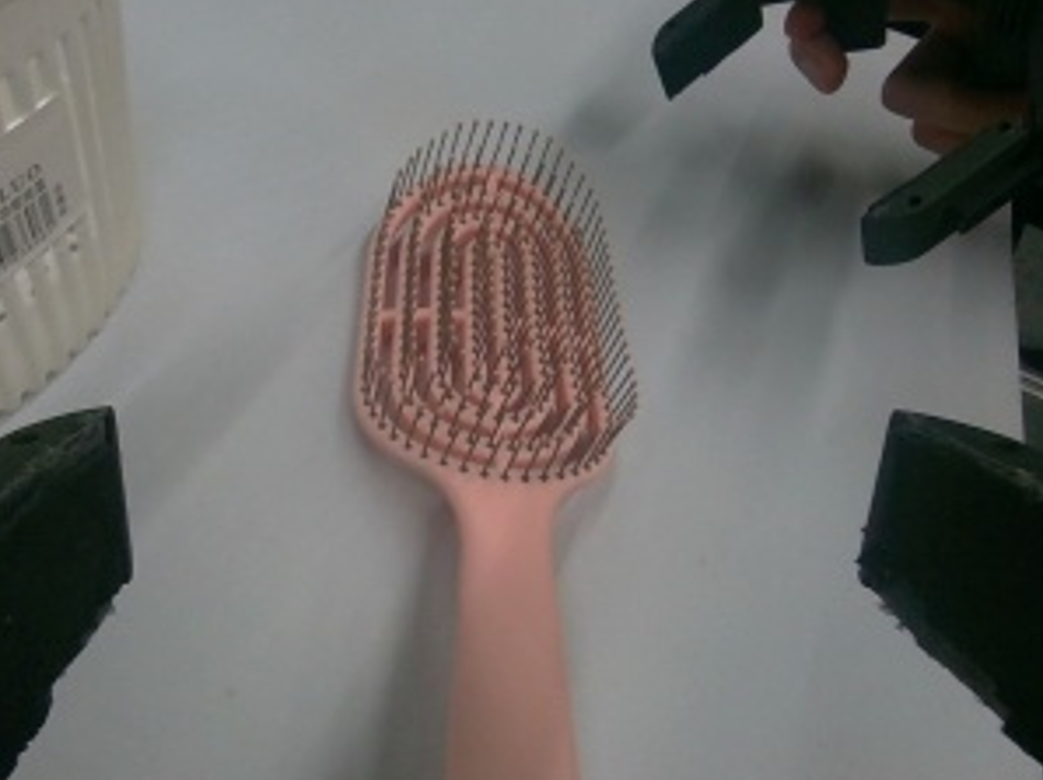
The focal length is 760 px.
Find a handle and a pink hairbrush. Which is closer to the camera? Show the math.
Handle: pixel (512, 736), depth: about 13.7 cm
Pink hairbrush: pixel (495, 400), depth: about 19.5 cm
Comparison: 13.7 < 19.5
Closer to the camera: handle
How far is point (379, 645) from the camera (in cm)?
17.0
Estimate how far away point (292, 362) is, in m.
0.213
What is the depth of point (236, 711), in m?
0.156
